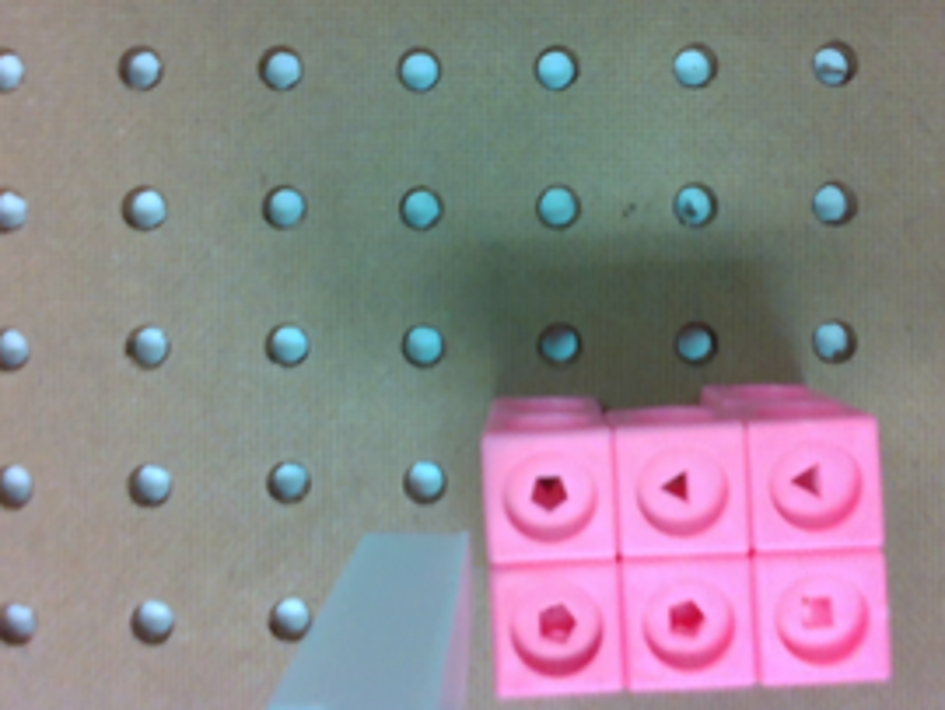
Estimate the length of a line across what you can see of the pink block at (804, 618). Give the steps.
Real size ~ 1.9 cm
Edges: (756, 621), (886, 615)
Size in pixels = sqrt((886 - 756)**2 + (621 - 615)**2) = 130 px
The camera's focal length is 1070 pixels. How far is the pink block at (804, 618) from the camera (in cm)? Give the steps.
Distance from the camera = focal length * real size / size in pixels = 1070 * 1.9 / 130 = 15.6 cm
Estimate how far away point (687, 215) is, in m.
0.201
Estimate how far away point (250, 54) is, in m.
0.197
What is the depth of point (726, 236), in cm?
19.8
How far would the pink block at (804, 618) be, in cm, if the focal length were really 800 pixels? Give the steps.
Distance from the camera = focal length * real size / size in pixels = 800 * 1.9 / 130 = 11.7 cm
